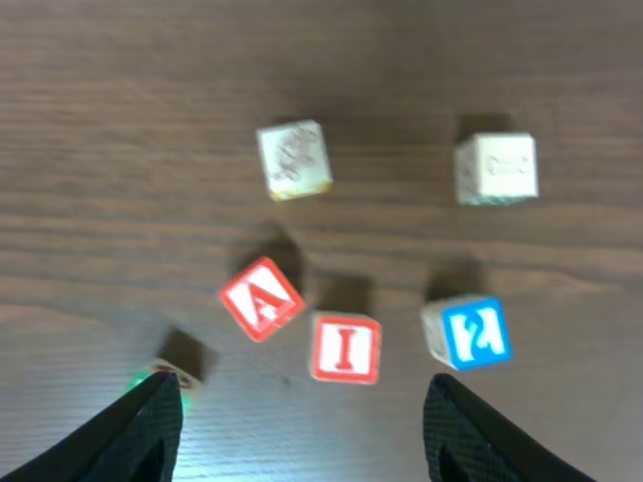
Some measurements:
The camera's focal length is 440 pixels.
Query: For the blue-faced cube seen at (464, 319), what's the left/right correction for the gripper?
Options: 0.080 m right | 0.080 m left
Result: 0.080 m right
Query: How much does the wrist need to advance for the fingertips to be even with the block seen at (294, 158)?
Options: 0.136 m | 0.032 m | 0.066 m
Result: 0.136 m
Query: what's the forward distance to the blue-faced cube seen at (464, 319) from the fingertips along the approach axis
Options: 0.100 m | 0.191 m
Result: 0.100 m
Query: How far is the block seen at (294, 158) laterally from where the fingertips are?
Result: 0.002 m left
Query: In the tool frame, what's the up-or-down component of the offset to the block seen at (294, 158) from the tool axis?
Result: 0.015 m up
